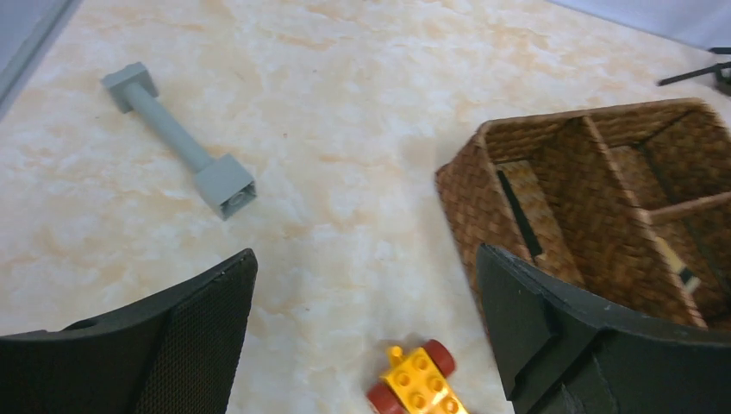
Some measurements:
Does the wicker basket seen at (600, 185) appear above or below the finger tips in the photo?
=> above
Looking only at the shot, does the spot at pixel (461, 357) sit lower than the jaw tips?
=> yes
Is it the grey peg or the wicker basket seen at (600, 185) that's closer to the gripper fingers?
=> the grey peg
